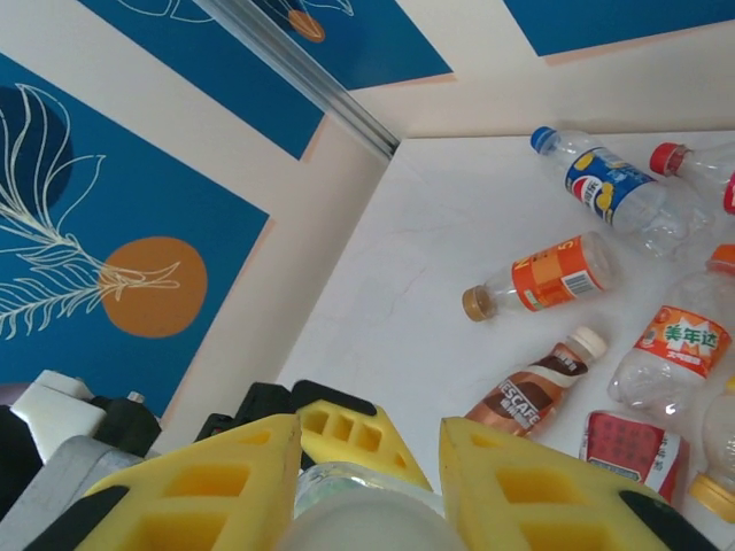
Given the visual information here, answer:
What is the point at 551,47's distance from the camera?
18.06 inches

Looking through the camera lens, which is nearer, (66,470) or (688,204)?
(66,470)

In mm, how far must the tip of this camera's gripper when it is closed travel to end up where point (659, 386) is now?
340

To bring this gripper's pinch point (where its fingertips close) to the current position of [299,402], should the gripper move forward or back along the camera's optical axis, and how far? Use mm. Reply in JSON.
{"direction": "forward", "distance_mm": 105}

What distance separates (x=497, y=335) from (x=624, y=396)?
0.17 m

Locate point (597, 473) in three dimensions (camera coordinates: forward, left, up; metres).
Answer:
(0.065, -0.034, -0.029)

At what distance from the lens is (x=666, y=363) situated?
0.34m

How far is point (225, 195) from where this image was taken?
725 mm

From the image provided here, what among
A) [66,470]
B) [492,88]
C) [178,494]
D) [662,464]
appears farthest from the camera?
[492,88]

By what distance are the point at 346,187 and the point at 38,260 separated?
1.631ft

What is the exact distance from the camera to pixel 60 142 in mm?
584

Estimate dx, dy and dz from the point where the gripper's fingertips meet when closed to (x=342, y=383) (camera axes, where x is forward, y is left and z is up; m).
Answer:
(0.571, 0.034, -0.126)

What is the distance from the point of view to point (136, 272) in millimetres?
672

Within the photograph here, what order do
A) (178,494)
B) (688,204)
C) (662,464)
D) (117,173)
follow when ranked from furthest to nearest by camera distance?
(117,173) → (688,204) → (662,464) → (178,494)

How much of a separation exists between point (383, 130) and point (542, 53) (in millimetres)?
402

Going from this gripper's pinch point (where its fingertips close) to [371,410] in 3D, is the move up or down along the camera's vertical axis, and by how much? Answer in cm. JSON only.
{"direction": "down", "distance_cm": 2.6}

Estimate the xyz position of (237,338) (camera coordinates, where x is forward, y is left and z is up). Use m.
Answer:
(0.789, 0.224, -0.109)

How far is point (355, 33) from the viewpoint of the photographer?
60.3 cm

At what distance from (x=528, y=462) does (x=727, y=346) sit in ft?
1.21

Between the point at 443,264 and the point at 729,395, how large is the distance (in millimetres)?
358

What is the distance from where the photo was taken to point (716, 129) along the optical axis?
0.45 meters

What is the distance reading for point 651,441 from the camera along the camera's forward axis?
0.32 m

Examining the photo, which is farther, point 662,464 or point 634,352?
point 634,352

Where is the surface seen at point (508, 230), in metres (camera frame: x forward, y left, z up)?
(0.572, -0.181, 0.058)

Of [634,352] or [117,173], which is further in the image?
[117,173]

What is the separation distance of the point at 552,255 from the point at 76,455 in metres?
0.42

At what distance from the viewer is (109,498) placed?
6.0 cm
